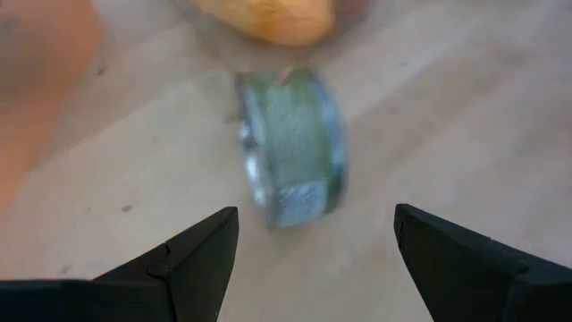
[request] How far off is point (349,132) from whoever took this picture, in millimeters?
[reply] 214
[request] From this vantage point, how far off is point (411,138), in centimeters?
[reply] 22.0
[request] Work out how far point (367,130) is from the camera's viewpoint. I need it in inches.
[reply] 8.5
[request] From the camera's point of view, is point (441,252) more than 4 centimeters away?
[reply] Yep.
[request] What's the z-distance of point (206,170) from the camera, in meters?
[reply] 0.193
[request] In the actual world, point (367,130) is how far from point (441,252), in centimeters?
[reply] 14.7
